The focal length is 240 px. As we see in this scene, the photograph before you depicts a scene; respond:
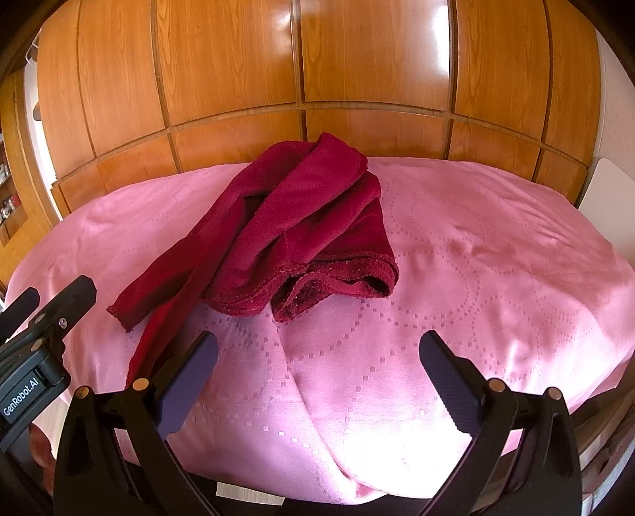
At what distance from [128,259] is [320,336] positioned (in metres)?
0.403

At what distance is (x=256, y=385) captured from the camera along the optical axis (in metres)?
0.172

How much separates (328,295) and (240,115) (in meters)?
0.605

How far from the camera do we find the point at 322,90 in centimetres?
51.4

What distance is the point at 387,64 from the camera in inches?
17.38

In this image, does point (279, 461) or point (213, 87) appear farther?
point (213, 87)

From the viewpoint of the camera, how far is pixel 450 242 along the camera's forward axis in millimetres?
315

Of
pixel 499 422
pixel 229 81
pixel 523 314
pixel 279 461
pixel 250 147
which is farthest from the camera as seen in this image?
pixel 250 147

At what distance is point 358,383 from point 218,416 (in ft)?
0.385

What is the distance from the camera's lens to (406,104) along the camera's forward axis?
52.1 cm

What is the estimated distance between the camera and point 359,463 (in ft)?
0.452

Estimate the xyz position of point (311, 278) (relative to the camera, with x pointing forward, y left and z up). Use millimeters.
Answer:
(204, 6, -10)

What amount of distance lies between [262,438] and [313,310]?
12.4cm

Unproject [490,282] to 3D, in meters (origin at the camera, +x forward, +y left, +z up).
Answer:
(0.248, -0.214, -0.020)

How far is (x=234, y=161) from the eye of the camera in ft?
2.181

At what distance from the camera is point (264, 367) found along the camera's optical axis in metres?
0.180

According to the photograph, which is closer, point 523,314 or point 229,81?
point 523,314
